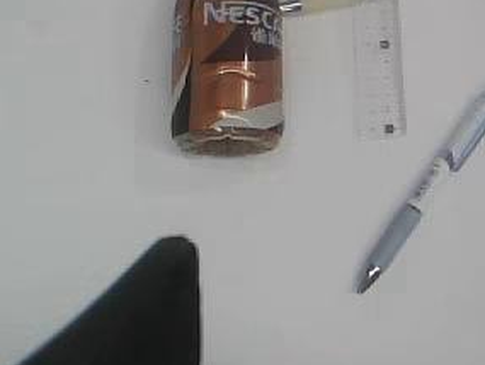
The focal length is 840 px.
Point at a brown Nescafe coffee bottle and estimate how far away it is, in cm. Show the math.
Position in the image: (228, 72)
Edges: (177, 4), (278, 4)
Apparent size = 278 - 177 = 101 px
Actual size: about 5.1 cm
Depth = focal length * actual size / apparent size = 840 * 5.1 / 101 = 42.4 cm
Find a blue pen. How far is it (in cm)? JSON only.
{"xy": [479, 118], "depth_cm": 49.0}
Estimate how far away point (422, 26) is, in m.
0.505
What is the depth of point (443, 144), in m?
0.487
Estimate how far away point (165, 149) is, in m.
0.447
